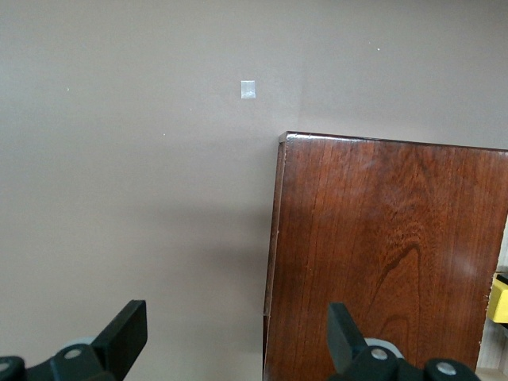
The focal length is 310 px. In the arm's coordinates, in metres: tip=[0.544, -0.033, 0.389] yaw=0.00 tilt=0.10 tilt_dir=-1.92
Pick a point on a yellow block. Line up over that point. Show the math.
Yellow block: pixel (494, 313)
Where the gripper would land: (257, 189)
Gap right in the image: about 0.314 m
Gap up in the image: about -0.144 m
Image right, in the arm's axes = (cos(yaw), sin(yaw)) = (cos(0.00), sin(0.00)) = (1.000, 0.000)
Image up, in the arm's axes = (-sin(yaw), cos(yaw)) = (0.000, 1.000)
Move = gap right * image right + gap up * image up = 0.314 * (1.000, 0.000) + (-0.144) * (0.000, 1.000) = (0.314, -0.144) m
Goal = tip + move = (0.544, -0.033) + (0.314, -0.144) = (0.858, -0.177) m
Distance to move = sqrt(0.314^2 + (-0.144)^2) = 0.345 m
Lined up to begin with (within 0.02 m)? 0.345 >= 0.02, so no
